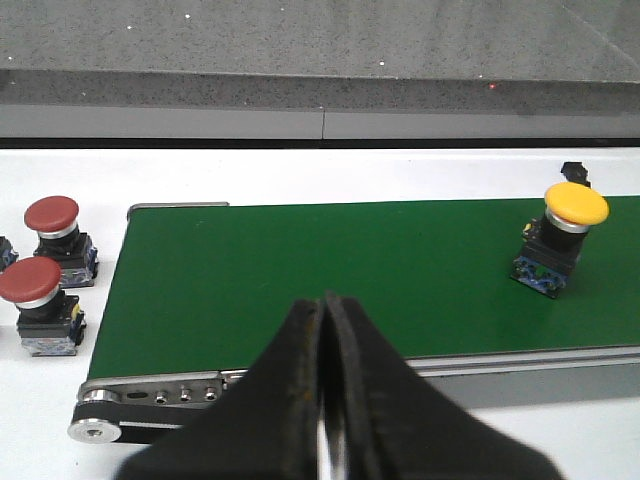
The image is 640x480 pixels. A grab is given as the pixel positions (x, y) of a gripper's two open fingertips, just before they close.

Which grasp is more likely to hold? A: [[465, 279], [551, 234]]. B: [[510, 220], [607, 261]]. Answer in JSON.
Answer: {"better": "B", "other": "finger_hits_object"}

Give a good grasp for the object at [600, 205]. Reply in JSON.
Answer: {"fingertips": [[516, 214], [606, 253]]}

